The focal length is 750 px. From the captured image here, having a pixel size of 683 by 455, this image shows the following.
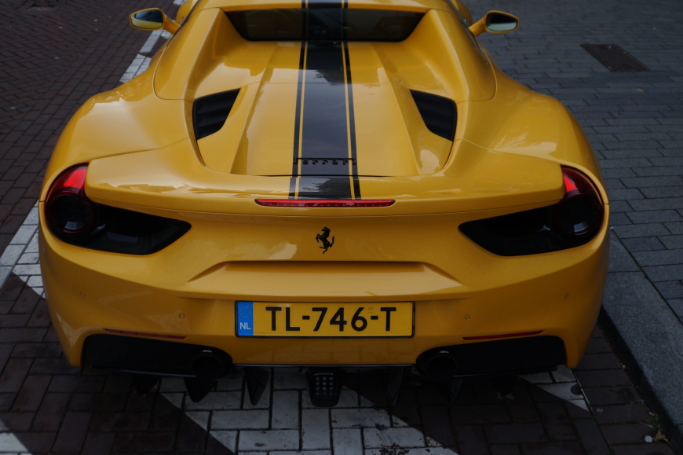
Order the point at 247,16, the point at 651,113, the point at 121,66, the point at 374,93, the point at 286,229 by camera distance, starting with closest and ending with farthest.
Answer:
the point at 286,229 → the point at 374,93 → the point at 247,16 → the point at 651,113 → the point at 121,66

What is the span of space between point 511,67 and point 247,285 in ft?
18.1

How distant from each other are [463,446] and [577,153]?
45.1 inches

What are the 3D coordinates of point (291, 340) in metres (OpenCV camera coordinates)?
(-0.16, 0.36, 2.41)

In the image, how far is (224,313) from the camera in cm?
237

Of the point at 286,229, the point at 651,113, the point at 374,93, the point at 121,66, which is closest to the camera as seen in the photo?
the point at 286,229

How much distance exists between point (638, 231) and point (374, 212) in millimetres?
2501

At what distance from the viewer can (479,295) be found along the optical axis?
2386mm

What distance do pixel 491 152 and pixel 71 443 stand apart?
1.85 meters

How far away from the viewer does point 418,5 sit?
3.55 meters

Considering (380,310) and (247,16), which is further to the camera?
(247,16)

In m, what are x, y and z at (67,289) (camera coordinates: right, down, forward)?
(-0.92, 0.21, 2.49)

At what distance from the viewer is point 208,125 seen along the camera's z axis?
275 centimetres

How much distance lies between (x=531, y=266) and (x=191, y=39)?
182 cm

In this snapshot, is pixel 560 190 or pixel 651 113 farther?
pixel 651 113

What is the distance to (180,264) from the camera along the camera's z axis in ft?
7.70

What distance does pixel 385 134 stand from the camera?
2.68m

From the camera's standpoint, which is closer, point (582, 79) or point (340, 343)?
point (340, 343)

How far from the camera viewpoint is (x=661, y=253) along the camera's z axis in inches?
158

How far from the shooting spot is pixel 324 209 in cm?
226

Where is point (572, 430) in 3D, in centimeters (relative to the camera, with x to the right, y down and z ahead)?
(88, 77, 289)

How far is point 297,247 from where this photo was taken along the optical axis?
2316 mm

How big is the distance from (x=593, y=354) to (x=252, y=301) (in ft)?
5.75
